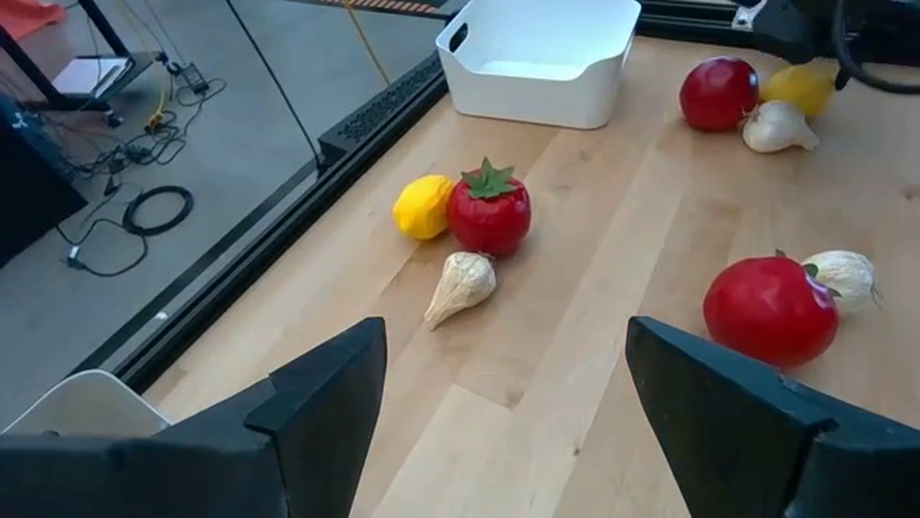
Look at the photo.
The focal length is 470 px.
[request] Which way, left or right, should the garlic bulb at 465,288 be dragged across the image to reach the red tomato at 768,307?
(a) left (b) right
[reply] b
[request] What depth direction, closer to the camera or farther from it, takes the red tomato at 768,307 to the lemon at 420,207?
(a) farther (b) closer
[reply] a
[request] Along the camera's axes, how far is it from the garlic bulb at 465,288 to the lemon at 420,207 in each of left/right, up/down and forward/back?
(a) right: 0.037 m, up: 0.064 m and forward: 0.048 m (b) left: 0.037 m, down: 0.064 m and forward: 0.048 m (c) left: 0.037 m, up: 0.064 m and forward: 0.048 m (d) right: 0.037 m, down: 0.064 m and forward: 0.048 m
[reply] c
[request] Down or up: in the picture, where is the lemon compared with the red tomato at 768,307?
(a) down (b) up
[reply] b
